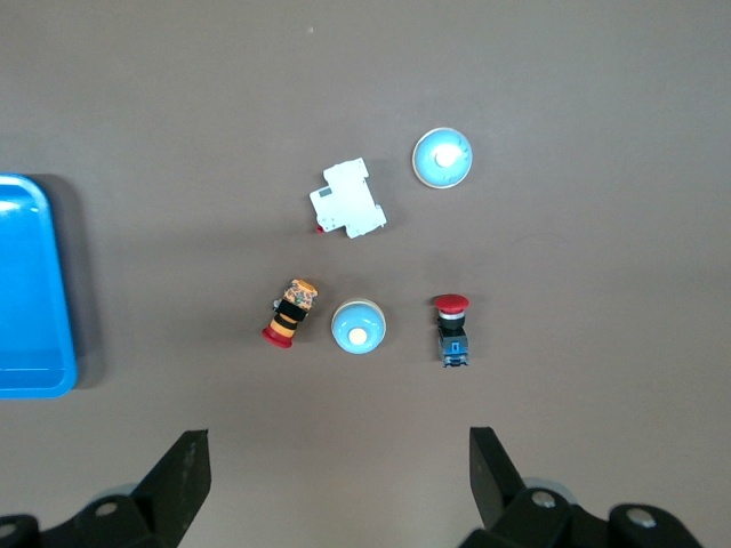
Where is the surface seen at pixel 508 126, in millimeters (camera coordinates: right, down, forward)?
(154, -164, 481)

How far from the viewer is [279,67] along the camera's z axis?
471mm

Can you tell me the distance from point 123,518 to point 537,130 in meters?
0.500

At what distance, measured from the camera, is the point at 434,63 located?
18.44 inches

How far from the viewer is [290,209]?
0.504 meters

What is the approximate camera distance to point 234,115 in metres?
0.482

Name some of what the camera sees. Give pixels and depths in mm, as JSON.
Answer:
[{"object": "blue bells", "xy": [360, 327], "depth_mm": 495}]

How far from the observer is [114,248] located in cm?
51.7

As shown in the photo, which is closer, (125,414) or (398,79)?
(398,79)

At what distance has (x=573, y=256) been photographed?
1.678 ft

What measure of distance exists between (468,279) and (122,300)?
16.36 inches

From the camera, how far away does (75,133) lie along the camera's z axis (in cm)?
48.9

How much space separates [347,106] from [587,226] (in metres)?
0.303

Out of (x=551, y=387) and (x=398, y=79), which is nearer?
(x=398, y=79)

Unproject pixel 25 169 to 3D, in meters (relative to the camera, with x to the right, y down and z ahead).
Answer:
(-0.389, -0.121, 0.498)

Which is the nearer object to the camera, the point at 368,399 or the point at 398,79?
the point at 398,79

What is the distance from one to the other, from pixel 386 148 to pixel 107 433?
1.658ft

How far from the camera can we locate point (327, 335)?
1.762ft
